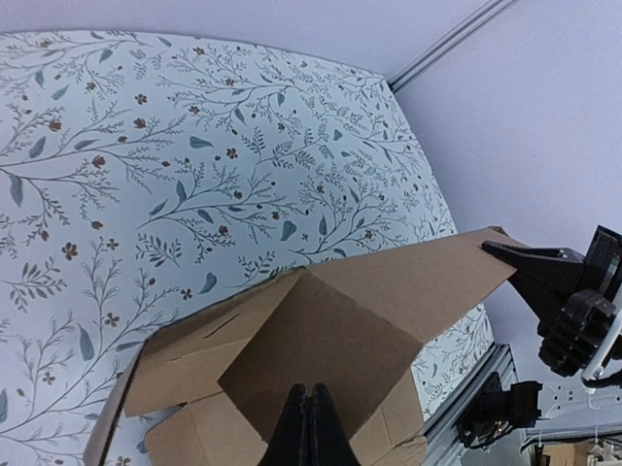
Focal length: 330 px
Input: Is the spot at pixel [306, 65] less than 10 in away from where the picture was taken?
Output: no
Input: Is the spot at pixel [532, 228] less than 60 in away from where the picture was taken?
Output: yes
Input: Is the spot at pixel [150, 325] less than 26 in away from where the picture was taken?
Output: yes
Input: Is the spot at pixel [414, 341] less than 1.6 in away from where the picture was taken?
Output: no
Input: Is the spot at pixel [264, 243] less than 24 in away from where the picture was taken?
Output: yes
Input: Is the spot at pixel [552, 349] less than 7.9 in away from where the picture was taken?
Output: yes
